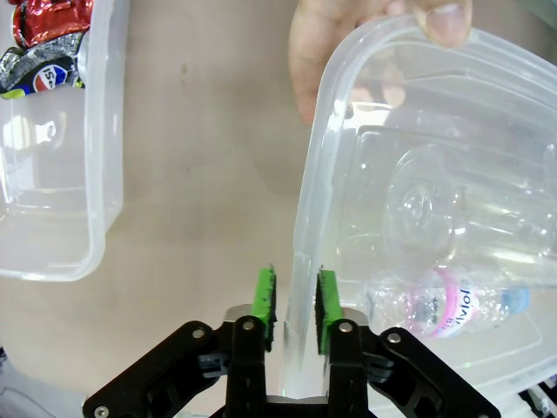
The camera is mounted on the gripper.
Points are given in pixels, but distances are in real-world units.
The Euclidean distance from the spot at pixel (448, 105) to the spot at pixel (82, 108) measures 13.7 in.
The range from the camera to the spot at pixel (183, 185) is 11.1 in.
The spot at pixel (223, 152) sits 10.9 in from the camera.
